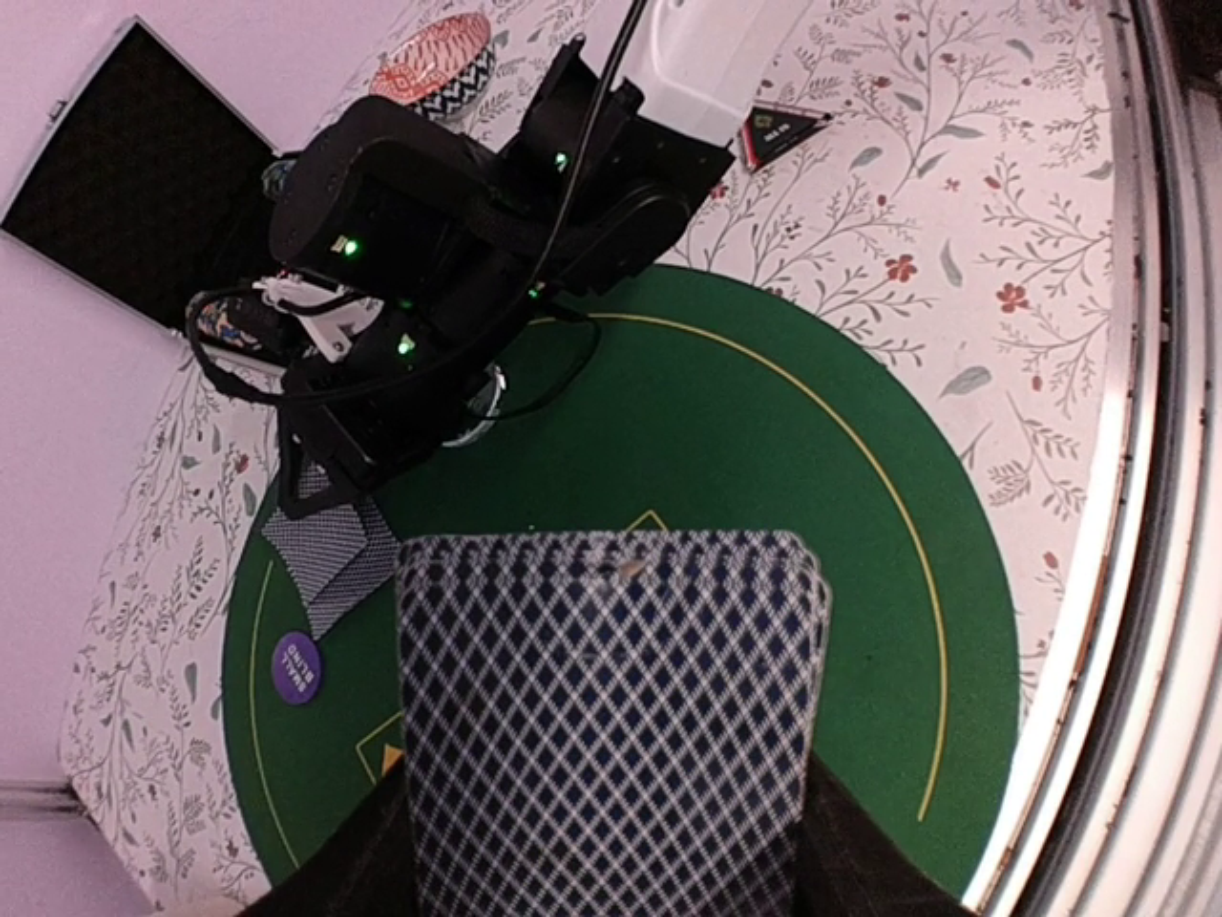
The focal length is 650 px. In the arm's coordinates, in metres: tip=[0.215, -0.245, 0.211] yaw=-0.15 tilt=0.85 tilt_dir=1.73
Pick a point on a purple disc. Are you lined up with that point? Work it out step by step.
Purple disc: at (294, 660)
Where the gripper would land if it went straight down: (608, 779)
Offset right in the picture ≈ -0.282 m
Offset up in the picture ≈ 0.018 m
Picture right, in the arm's axes = (cos(yaw), sin(yaw)) = (cos(-0.15), sin(-0.15)) = (0.989, -0.149)
Picture up, in the arm's axes = (-sin(yaw), cos(yaw)) = (0.149, 0.989)
Move = offset right * picture right + offset up * picture up = -0.282 * (0.989, -0.149) + 0.018 * (0.149, 0.989) = (-0.276, 0.060) m
Goal = tip + move = (0.215, -0.245) + (-0.276, 0.060) = (-0.061, -0.185) m
Distance to move = sqrt((-0.276)^2 + 0.060^2) = 0.282 m
Lined up (within 0.02 m)? 0.282 >= 0.02, so no
